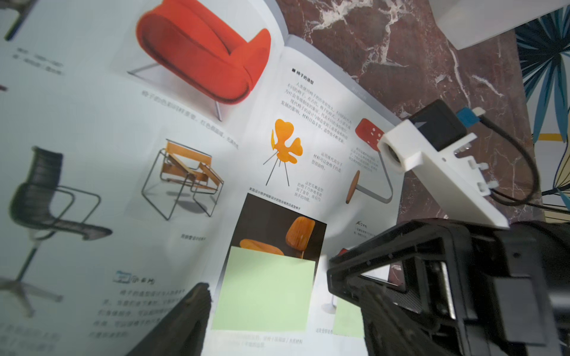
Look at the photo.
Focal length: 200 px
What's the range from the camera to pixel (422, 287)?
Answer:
Pixel (422, 287) sits about 12.6 centimetres away.
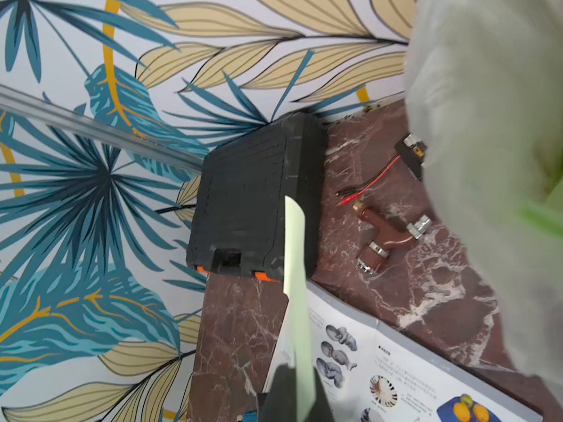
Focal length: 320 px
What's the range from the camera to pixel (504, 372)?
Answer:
Pixel (504, 372) sits about 31.8 centimetres away.
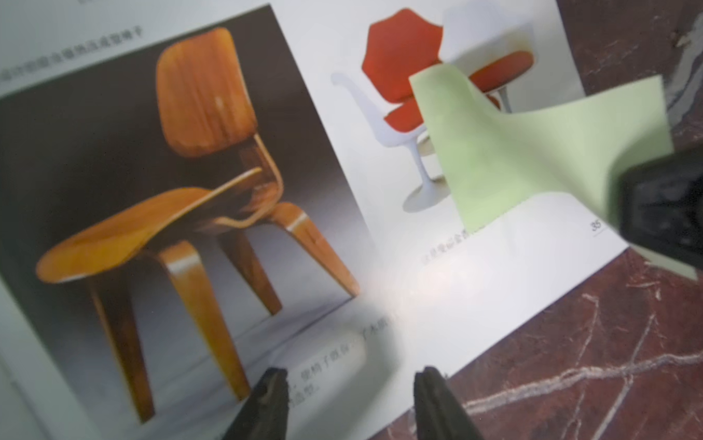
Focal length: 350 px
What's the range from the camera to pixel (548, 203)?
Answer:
Pixel (548, 203) sits about 12.4 centimetres away.
